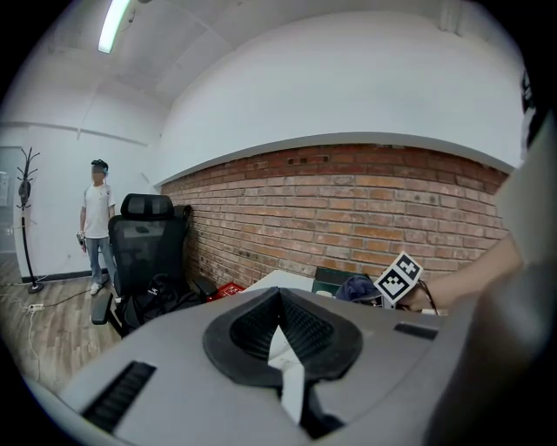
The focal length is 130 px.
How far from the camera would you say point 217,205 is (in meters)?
1.01

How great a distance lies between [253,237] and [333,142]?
70.1 cm

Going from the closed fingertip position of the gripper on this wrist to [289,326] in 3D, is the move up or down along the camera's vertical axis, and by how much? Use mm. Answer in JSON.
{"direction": "down", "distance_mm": 27}

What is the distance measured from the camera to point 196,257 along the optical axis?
3.919 ft

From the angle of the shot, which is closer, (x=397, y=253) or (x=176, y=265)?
(x=397, y=253)

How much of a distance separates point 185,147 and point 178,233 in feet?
2.89

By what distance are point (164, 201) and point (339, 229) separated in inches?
44.00

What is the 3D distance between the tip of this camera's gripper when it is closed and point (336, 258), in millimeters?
577

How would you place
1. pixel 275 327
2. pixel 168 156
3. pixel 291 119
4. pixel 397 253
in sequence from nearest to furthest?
pixel 275 327, pixel 397 253, pixel 291 119, pixel 168 156

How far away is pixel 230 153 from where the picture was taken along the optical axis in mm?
744

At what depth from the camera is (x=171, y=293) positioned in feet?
2.09

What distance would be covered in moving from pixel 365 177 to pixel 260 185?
1.935 feet

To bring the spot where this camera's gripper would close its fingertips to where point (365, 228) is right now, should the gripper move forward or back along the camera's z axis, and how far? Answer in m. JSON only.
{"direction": "forward", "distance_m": 0.429}

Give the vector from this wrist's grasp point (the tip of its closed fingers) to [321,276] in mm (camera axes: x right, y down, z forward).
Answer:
(179, 180, 422)

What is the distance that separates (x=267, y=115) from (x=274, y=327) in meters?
0.85

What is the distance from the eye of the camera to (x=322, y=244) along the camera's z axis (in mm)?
634

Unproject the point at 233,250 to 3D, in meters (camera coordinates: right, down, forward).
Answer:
(-0.327, 0.203, 0.924)

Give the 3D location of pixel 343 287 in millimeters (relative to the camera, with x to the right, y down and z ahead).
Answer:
(200, 198, 357)

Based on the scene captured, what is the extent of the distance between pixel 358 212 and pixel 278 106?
684mm

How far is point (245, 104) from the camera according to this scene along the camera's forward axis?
0.68m

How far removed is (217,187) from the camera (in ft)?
3.33

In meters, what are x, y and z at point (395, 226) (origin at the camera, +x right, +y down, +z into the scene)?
(0.525, 0.015, 0.475)

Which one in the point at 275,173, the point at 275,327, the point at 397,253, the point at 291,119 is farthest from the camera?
the point at 275,173

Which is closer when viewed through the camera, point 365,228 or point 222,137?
point 365,228

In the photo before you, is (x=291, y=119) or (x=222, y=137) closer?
(x=291, y=119)

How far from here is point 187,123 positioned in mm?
1092

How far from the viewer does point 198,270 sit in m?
1.19
